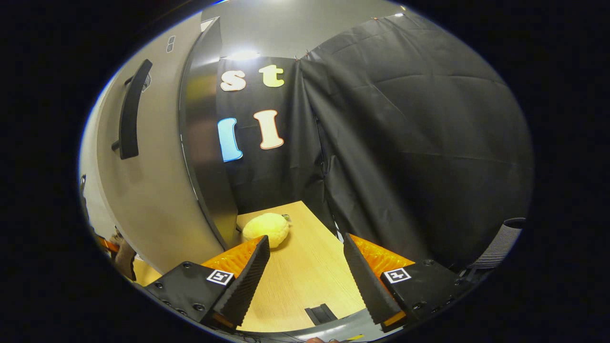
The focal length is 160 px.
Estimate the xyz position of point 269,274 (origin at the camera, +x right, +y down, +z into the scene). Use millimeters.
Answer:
(-113, 351, 372)

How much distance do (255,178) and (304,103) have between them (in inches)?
28.11

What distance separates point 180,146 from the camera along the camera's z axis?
242 mm

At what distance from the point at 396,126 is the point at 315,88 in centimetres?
69.2

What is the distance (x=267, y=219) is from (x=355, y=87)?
83.2 centimetres

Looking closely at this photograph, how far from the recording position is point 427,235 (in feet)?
1.521

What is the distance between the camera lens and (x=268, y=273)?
376 mm

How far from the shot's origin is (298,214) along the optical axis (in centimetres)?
77.3

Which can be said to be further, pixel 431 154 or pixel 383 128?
pixel 383 128

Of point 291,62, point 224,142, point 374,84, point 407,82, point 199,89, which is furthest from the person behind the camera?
point 291,62

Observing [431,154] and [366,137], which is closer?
[431,154]

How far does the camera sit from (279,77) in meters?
0.976

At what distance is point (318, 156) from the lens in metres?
1.039

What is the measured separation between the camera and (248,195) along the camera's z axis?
0.918 m

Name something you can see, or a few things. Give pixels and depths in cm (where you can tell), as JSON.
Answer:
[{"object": "dark handle", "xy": [131, 116]}, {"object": "light wooden tabletop", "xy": [305, 281], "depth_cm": 34.0}]

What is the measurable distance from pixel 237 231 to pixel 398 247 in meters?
0.811

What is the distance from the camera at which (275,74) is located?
0.949 meters

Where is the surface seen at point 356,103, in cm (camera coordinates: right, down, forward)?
(26.2, -42.1, 67.9)
